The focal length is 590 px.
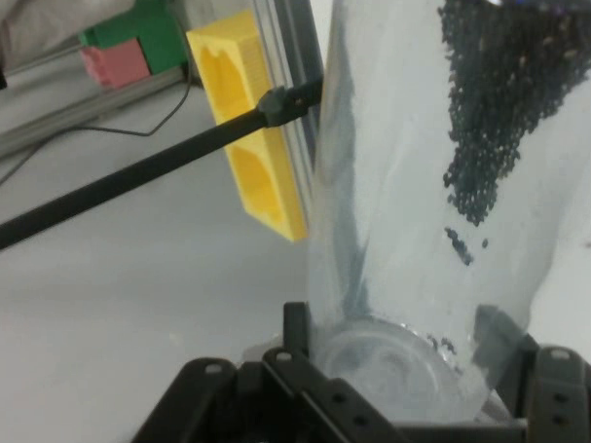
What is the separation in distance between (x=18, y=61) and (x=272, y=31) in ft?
4.747

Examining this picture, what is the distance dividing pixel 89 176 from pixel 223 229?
0.777m

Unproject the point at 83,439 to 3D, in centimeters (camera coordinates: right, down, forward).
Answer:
(-33.7, 34.7, 94.2)

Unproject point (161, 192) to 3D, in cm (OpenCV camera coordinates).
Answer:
(-37.2, -8.1, 163.2)

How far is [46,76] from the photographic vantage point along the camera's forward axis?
9.822 ft

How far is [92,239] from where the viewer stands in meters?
1.503

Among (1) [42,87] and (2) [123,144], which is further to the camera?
(1) [42,87]

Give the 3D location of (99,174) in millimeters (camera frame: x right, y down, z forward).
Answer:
(-642, -154, 1941)

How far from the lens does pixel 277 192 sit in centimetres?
84.7

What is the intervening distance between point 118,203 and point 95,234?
0.139 metres

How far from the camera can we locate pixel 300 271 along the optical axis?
45.86 inches

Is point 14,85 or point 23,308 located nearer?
point 23,308

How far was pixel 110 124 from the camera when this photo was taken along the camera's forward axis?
2.281 m

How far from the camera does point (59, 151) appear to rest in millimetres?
2173

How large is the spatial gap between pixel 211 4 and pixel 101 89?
71.2 cm

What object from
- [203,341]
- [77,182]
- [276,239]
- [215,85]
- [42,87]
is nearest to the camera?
[215,85]

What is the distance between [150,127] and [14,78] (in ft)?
4.512

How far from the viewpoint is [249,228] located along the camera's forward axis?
135.8 centimetres

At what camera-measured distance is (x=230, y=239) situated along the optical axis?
1339 mm

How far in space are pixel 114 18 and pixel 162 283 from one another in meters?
1.377

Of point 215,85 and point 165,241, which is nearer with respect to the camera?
point 215,85

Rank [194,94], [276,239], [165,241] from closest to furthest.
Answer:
1. [276,239]
2. [165,241]
3. [194,94]

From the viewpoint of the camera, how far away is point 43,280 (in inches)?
54.88
